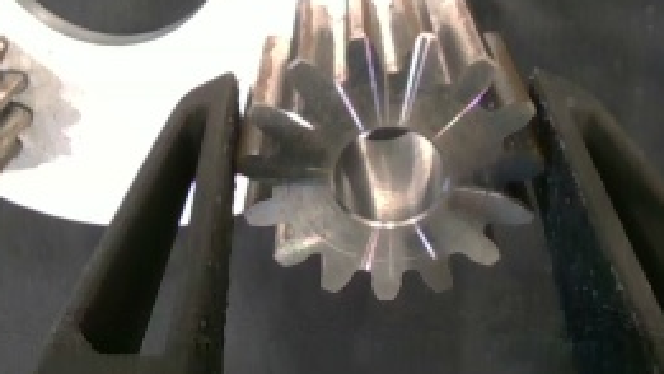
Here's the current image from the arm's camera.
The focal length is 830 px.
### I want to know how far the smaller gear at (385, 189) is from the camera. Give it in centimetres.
11.4 centimetres.

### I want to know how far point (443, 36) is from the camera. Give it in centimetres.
11.0 centimetres.

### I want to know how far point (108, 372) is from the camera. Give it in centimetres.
7.4 centimetres.

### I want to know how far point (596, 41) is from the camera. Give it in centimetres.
17.1 centimetres.

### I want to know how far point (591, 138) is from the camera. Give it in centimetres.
10.7 centimetres.

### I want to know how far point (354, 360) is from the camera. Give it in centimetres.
21.2 centimetres.

